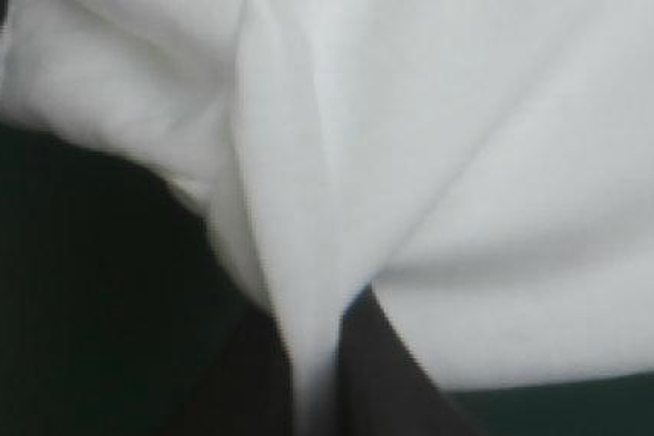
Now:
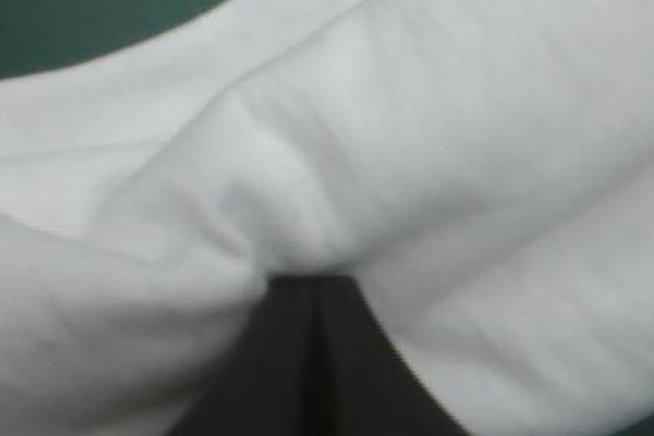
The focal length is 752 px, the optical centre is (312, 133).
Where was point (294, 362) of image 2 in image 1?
on the gripper
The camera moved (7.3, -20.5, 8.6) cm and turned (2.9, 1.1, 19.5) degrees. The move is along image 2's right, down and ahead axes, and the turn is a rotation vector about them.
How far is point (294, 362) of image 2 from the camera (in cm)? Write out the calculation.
In image 1: it moves with the camera, so can't triangulate
Estimated depth ≈ 8.9 cm
